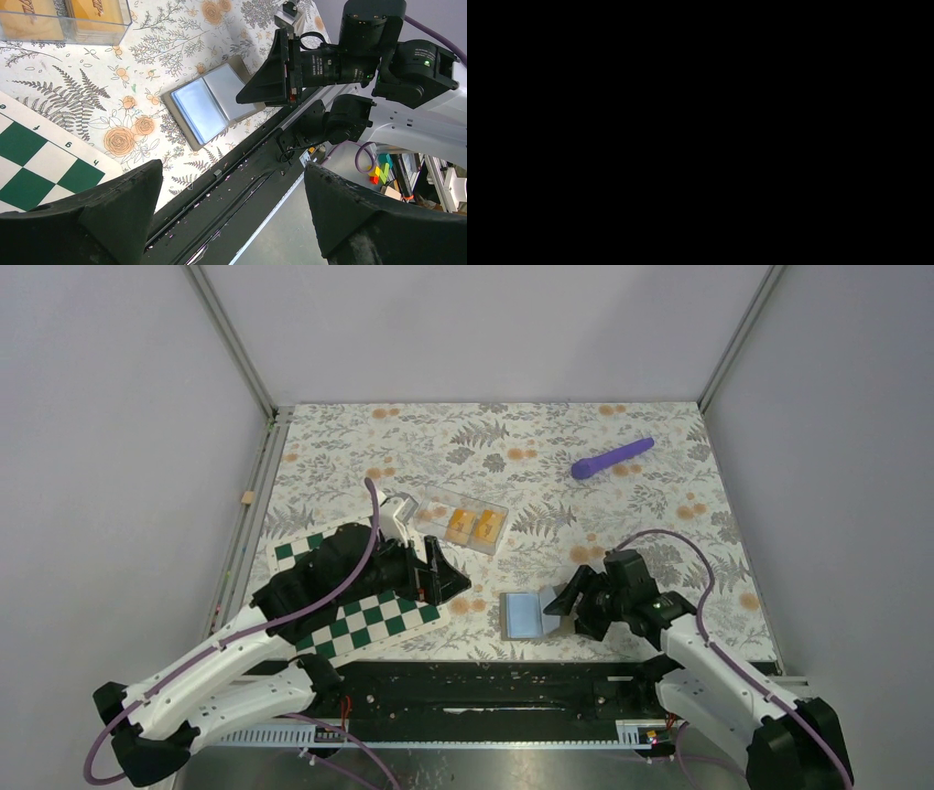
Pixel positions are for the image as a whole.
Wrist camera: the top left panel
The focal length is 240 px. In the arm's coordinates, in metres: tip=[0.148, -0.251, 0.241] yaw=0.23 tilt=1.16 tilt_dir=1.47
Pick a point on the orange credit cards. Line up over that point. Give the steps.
Orange credit cards: pixel (94, 13)
Spot straight below the gripper: (134, 170)
Gap right in the image ≈ -0.072 m
Gap up in the image ≈ 0.188 m
Image right, in the arm's axes = (cos(yaw), sin(yaw)) = (cos(0.23), sin(0.23)) = (0.974, 0.228)
Image up, in the arm's axes = (-sin(yaw), cos(yaw)) = (-0.228, 0.974)
Move = gap right × image right + gap up × image up = -0.072 × (0.974, 0.228) + 0.188 × (-0.228, 0.974) = (-0.113, 0.167) m
New position = tip + move = (0.148, -0.251) + (-0.113, 0.167) = (0.035, -0.084) m
Distance to move = √((-0.113)² + 0.167²) = 0.202 m
Lined up already (within 0.02 m)? 0.202 ≥ 0.02, so no
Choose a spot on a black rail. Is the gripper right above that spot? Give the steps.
Black rail: pixel (242, 182)
Spot straight below the gripper: (134, 170)
Gap right in the image ≈ 0.195 m
Gap up in the image ≈ -0.019 m
Image right, in the arm's axes = (cos(yaw), sin(yaw)) = (cos(0.23), sin(0.23)) = (0.974, 0.228)
Image up, in the arm's axes = (-sin(yaw), cos(yaw)) = (-0.228, 0.974)
Move = gap right × image right + gap up × image up = 0.195 × (0.974, 0.228) + (-0.019) × (-0.228, 0.974) = (0.194, 0.026) m
New position = tip + move = (0.148, -0.251) + (0.194, 0.026) = (0.342, -0.225) m
Distance to move = √(0.194² + 0.026²) = 0.196 m
Lined up (within 0.02 m)? 0.196 ≥ 0.02, so no
